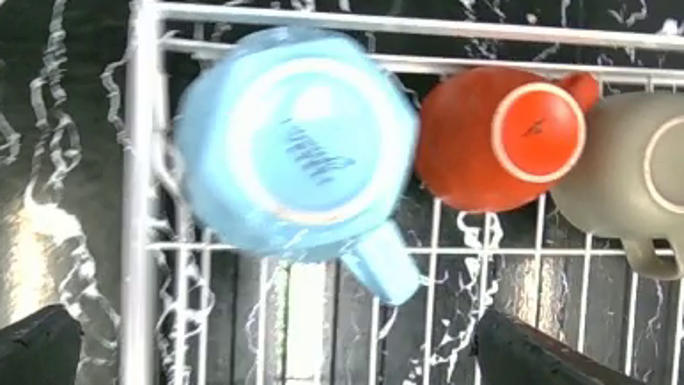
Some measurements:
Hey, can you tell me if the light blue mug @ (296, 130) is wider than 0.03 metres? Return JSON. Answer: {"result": true}
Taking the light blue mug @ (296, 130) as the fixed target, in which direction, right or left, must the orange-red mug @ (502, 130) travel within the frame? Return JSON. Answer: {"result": "left"}
